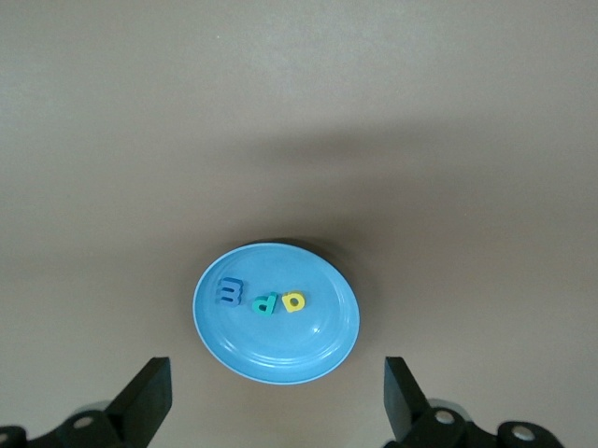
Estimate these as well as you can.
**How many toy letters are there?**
There are three toy letters.

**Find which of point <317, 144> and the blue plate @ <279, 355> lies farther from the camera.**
blue plate @ <279, 355>

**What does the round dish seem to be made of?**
It seems to be made of shiny plastic.

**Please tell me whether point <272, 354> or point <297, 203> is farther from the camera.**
point <272, 354>

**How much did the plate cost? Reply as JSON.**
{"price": null, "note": "The photo doesn't show what the plate cost."}

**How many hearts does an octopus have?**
Three hearts

